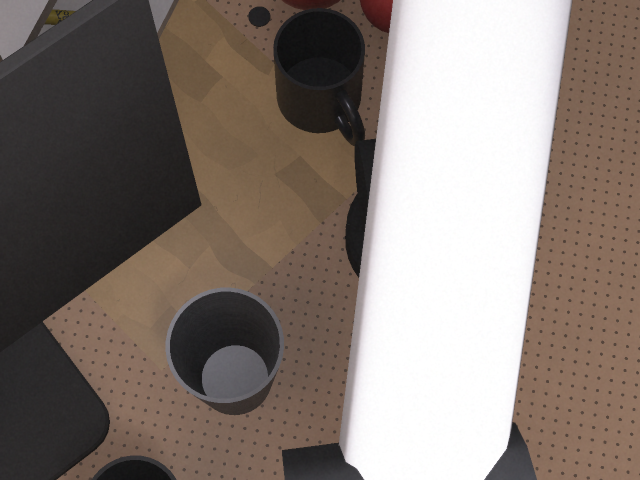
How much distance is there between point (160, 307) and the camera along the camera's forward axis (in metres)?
0.949

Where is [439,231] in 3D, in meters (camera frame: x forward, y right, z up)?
(0.405, 0.041, 0.003)

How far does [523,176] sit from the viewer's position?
408 mm

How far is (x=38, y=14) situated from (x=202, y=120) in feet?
0.814

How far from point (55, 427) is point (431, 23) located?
602mm

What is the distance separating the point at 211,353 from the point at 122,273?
0.334 ft

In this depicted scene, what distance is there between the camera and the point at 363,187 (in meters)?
0.839

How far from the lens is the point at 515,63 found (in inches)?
15.70

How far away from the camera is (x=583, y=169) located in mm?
990

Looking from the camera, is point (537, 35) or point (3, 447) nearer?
point (537, 35)

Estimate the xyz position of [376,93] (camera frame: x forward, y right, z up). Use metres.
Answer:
(1.012, 0.049, 0.126)

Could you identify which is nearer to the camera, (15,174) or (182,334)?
(15,174)

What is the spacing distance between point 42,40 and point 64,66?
26mm

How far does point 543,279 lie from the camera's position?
37.72 inches

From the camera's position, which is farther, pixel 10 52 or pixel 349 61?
pixel 349 61

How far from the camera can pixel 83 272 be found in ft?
2.745

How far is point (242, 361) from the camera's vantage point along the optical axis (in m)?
0.931

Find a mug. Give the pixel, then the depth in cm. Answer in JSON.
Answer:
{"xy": [320, 62], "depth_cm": 101.6}
